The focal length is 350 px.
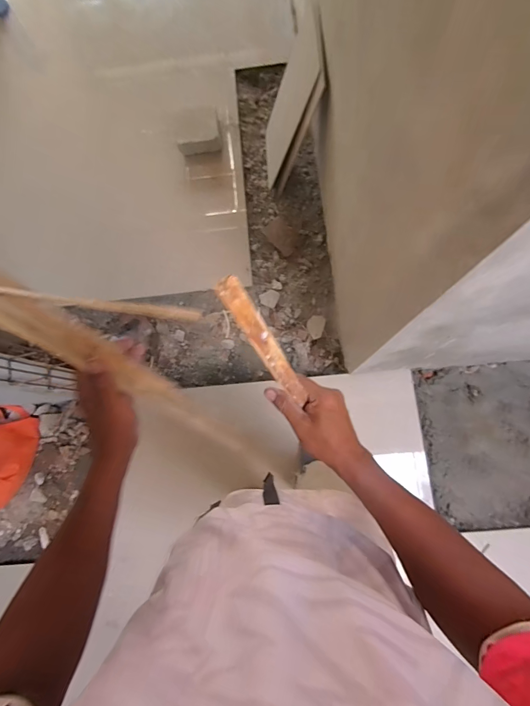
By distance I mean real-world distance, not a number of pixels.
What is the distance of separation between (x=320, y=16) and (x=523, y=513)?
5.979 feet

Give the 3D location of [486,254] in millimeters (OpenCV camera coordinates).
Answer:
(248, -111, 386)

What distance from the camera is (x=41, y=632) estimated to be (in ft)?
1.157

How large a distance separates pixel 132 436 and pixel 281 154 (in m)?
1.665

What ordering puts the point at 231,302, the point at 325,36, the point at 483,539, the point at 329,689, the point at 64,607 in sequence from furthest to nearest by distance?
1. the point at 483,539
2. the point at 325,36
3. the point at 64,607
4. the point at 231,302
5. the point at 329,689

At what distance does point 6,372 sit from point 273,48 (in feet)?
7.460

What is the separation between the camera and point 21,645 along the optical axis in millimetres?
342

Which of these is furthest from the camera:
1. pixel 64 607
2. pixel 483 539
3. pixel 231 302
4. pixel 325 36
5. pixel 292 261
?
pixel 292 261

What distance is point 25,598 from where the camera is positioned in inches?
14.09

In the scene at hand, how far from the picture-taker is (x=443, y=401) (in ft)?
4.399

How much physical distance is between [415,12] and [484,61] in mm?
236

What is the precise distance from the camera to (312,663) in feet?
0.696

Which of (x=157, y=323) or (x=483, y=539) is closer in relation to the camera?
(x=483, y=539)

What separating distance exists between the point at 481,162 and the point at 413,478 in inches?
45.45

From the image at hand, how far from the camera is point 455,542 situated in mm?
352

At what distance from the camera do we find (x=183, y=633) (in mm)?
289

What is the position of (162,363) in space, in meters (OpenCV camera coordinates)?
(-0.465, 0.047, 1.591)

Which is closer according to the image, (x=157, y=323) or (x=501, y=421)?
(x=501, y=421)

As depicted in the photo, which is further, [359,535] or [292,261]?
[292,261]

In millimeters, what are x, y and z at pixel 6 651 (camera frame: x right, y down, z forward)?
(-243, 281, 336)

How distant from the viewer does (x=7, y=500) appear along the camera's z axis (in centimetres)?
139.1

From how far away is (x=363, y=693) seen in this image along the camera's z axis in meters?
0.197

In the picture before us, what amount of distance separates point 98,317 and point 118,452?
4.460ft
